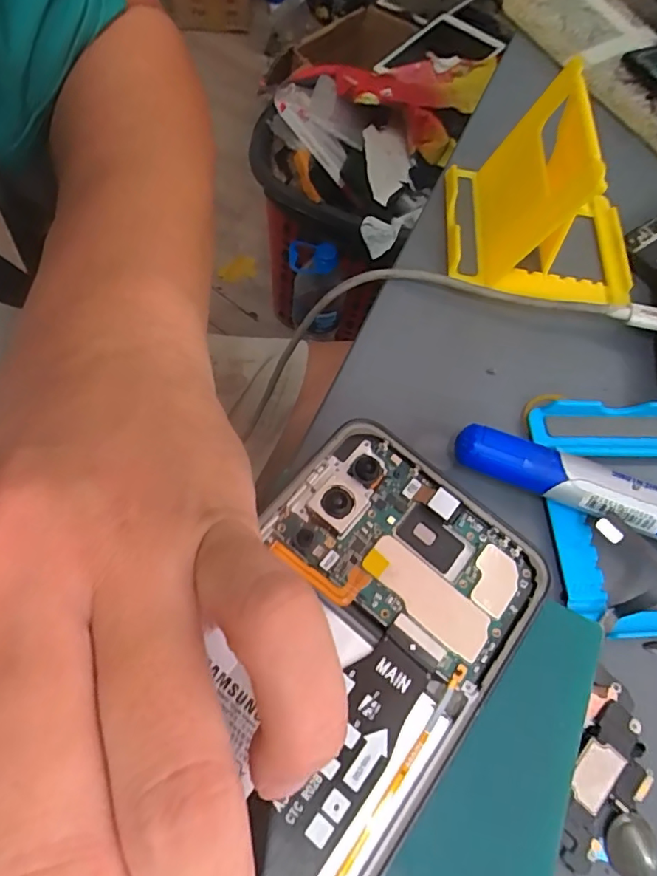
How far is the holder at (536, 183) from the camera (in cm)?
20.8
